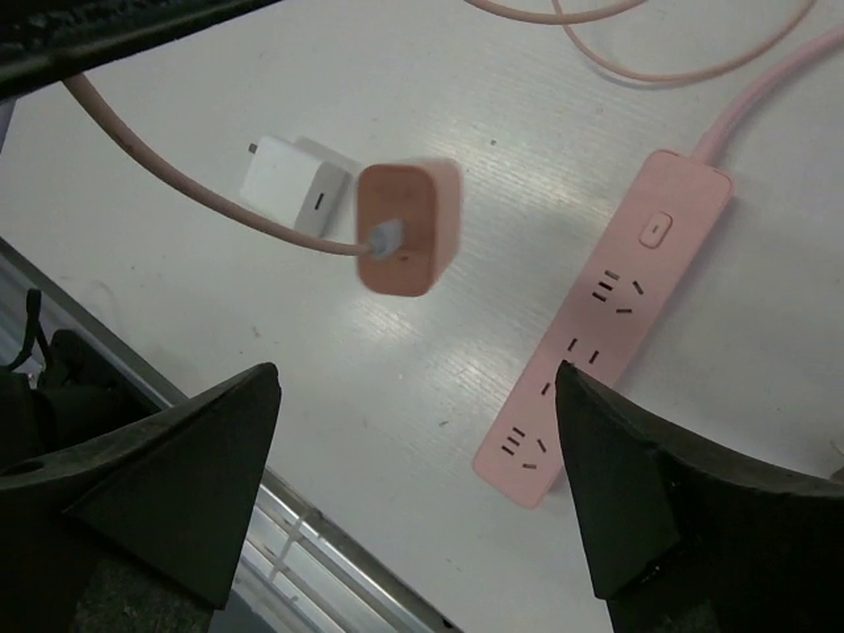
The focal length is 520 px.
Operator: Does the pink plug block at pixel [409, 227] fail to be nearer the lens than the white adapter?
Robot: no
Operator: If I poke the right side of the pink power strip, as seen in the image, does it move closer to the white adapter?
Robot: yes
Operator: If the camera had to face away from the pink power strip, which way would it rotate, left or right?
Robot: left
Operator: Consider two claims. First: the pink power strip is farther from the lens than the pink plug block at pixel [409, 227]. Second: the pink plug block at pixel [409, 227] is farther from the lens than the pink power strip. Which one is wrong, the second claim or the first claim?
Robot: the second claim
